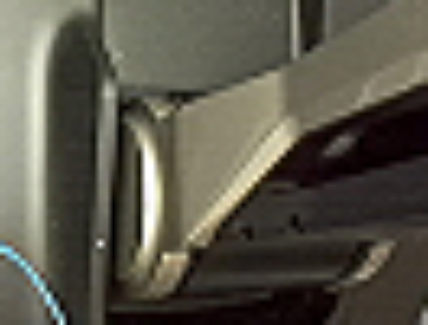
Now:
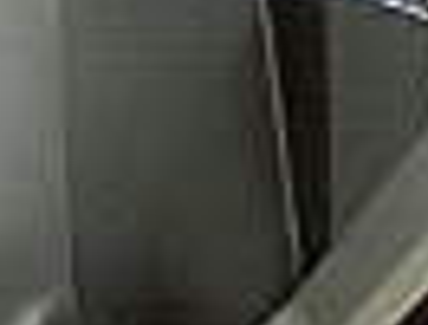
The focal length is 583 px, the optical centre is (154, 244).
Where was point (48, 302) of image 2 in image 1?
[72, 10]
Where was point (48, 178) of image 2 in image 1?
out of view
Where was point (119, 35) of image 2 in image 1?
out of view
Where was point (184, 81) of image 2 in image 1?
out of view
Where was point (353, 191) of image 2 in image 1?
out of view
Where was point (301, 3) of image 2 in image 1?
out of view
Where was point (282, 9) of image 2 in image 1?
out of view
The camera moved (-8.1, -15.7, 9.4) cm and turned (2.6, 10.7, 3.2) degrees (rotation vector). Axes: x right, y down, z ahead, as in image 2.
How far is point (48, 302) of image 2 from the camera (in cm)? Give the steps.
In image 1: (72, 10)
Lens distortion: small
Corrected for the turn = (72, 10) rotated by (-2.6, -10.7, -3.2) degrees = (-54, 38)
Disparity in y = 38 - 302 = -264 px
Pixels from centre = 38 - 244 = -206 px
Depth = (focal length * move down - pixels from centre * move ahead) / disparity = (583 * (-15.7) - (-206) * 9.4) / (-264) = (-9153.1 - (-1936.4)) / (-264) = -7216.7 / (-264) = 27.3 cm
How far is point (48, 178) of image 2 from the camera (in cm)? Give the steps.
In image 1: out of view, so can't triangulate
Depth by eye: about 27.4 cm
